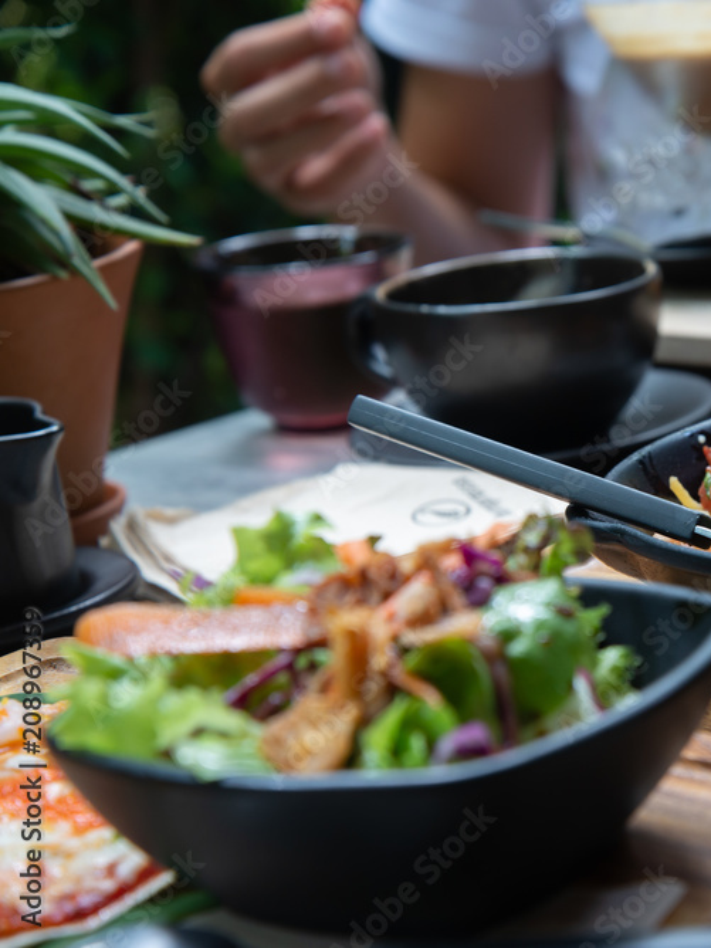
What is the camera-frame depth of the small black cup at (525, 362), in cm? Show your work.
Edges: (352, 336), (657, 336)
Physical size across the view ≈ 11.5 cm
Size in the image = 657 - 352 = 305 px
Focal length ≈ 3490 px
Depth = focal length × physical size / size in the image = 3490 × 11.5 / 305 = 131.6 cm
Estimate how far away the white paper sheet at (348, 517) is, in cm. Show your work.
Edges: (139, 571), (551, 497)
Physical size across the view ≈ 15.5 cm
Size in the image = √((551 - 139)² + (571 - 497)²) = 419 px
Depth = focal length × physical size / size in the image = 3490 × 15.5 / 419 = 129.1 cm
